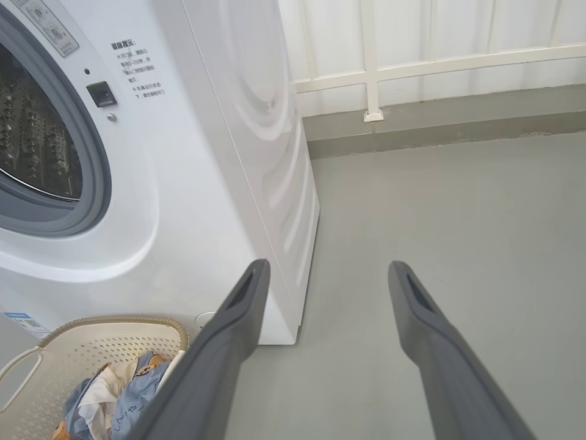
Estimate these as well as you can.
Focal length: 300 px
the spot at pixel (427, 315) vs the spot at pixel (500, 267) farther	the spot at pixel (500, 267)
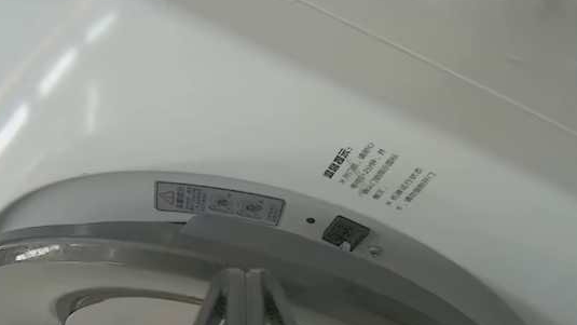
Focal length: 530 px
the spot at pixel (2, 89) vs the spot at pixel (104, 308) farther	the spot at pixel (104, 308)
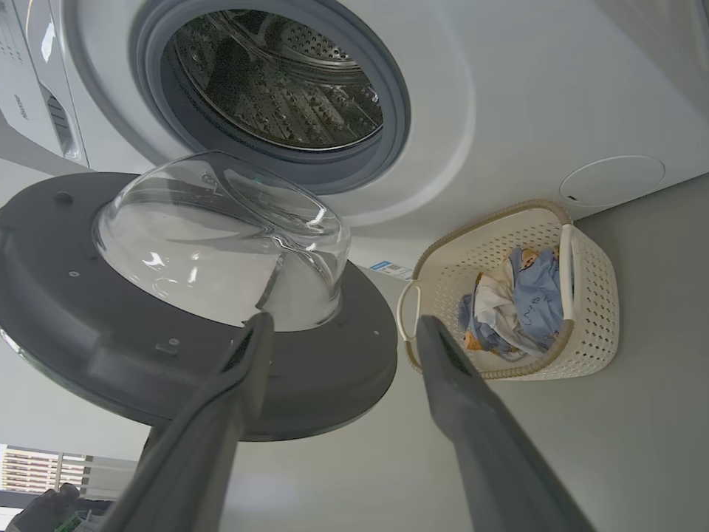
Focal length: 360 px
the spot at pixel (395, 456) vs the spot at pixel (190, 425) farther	the spot at pixel (395, 456)
